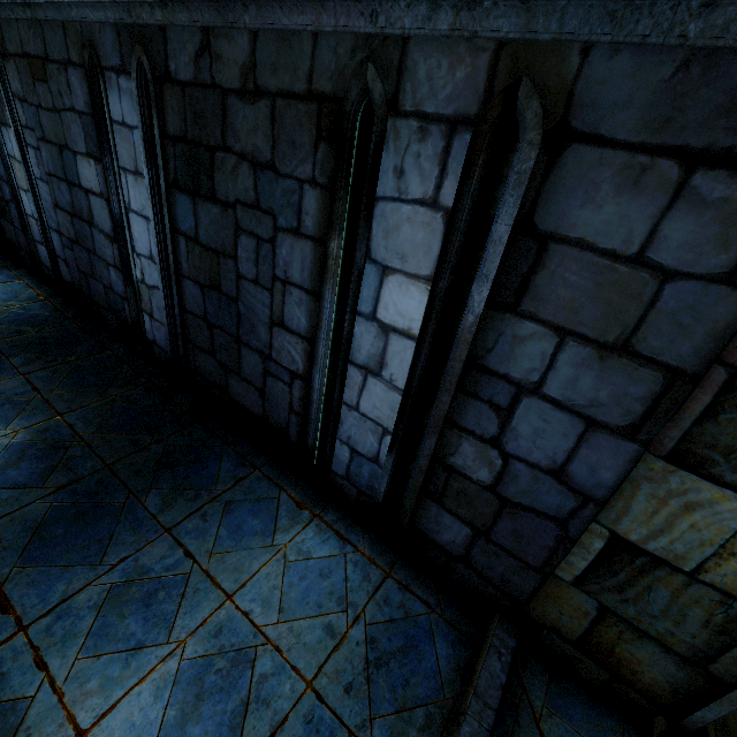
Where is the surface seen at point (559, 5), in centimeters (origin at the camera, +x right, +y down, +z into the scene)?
(86, -164, 166)

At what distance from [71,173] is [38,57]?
1270 millimetres

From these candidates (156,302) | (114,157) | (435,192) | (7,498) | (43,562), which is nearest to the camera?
(435,192)

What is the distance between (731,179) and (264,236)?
121 inches

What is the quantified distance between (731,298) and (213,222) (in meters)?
3.94

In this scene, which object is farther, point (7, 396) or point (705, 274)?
point (7, 396)

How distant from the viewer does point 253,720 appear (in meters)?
2.45

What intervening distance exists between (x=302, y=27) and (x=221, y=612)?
4283mm

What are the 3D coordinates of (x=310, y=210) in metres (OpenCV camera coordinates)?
(-0.46, -1.26, 2.92)

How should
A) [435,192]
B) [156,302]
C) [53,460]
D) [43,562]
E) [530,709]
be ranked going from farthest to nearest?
[156,302], [53,460], [43,562], [530,709], [435,192]

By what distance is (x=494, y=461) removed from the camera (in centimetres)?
272

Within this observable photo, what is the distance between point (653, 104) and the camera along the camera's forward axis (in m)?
1.63

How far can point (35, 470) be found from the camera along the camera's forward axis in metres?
3.73

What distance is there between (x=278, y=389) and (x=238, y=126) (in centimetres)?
244

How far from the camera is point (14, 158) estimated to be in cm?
609

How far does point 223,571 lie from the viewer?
10.5 ft

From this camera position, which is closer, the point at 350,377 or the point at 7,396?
the point at 350,377

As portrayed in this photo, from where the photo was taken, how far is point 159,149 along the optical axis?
3.74m

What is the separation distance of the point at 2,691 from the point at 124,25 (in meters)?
5.37

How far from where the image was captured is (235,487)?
395 cm

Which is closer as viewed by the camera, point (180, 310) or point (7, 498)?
point (7, 498)

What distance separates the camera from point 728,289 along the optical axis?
1.69 metres

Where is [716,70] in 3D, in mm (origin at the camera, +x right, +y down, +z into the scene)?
(1411, -1205, 1492)
